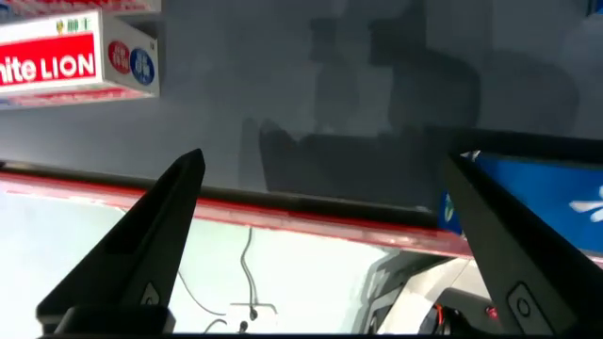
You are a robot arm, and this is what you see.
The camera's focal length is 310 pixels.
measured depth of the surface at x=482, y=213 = 9.7 cm.
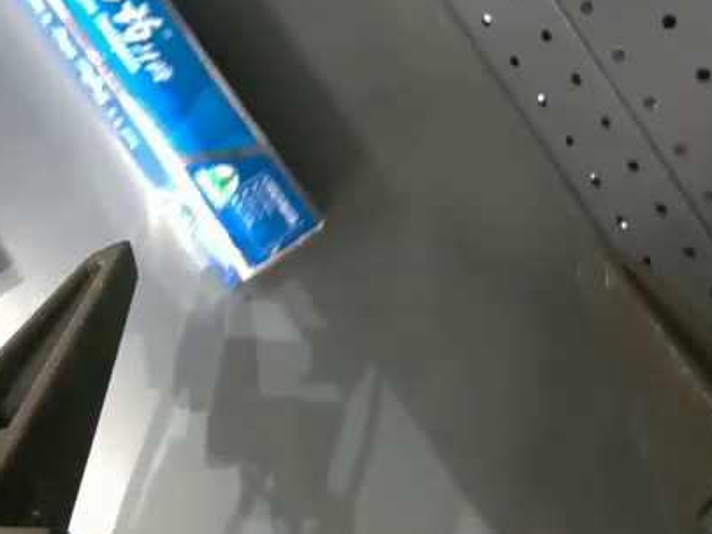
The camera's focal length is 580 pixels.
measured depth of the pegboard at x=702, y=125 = 23.1 cm.
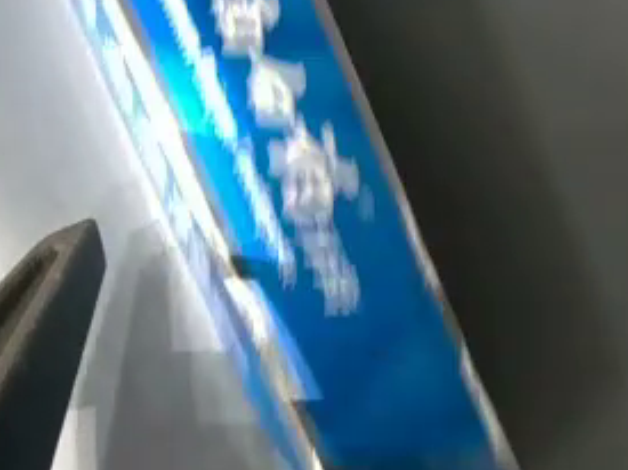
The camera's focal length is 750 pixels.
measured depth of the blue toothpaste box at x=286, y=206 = 13.7 cm.
